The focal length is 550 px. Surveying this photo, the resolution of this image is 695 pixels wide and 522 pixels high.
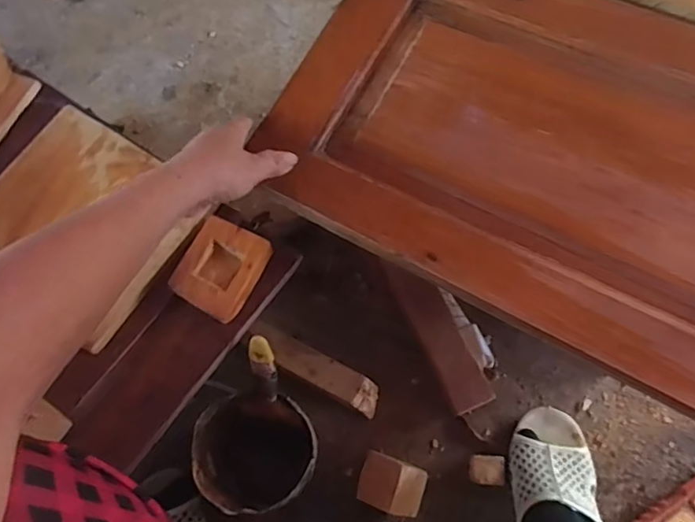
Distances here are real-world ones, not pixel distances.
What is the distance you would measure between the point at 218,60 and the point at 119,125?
0.627 ft

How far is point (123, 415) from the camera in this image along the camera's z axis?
0.486m

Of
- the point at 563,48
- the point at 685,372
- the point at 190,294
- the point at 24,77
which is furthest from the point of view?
the point at 24,77

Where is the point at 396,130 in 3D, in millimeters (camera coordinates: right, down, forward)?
(46, -124, 523)

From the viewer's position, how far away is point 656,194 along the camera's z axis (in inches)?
18.88

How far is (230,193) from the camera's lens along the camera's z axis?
42.7 centimetres

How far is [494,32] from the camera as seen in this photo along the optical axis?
0.548 m

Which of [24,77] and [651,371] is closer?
[651,371]

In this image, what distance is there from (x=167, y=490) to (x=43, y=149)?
396 millimetres

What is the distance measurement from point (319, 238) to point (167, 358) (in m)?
0.285

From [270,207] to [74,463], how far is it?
467mm

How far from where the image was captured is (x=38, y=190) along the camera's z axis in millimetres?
554

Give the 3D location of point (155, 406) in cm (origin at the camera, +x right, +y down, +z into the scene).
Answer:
(-17.1, 13.0, 48.5)

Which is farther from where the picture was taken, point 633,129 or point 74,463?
point 633,129

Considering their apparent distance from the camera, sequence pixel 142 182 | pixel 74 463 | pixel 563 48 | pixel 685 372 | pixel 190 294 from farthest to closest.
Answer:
pixel 563 48 → pixel 190 294 → pixel 685 372 → pixel 142 182 → pixel 74 463

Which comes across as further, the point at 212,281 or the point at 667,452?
the point at 667,452

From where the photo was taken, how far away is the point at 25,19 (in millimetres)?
946

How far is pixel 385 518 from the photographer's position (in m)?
0.608

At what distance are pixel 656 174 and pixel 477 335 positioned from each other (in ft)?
0.892

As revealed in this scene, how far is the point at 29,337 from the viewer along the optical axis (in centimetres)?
25.5

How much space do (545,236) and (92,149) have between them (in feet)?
1.509

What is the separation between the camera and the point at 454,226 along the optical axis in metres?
0.479

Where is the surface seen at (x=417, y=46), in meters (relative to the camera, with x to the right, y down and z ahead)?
(0.070, -0.215, 0.551)
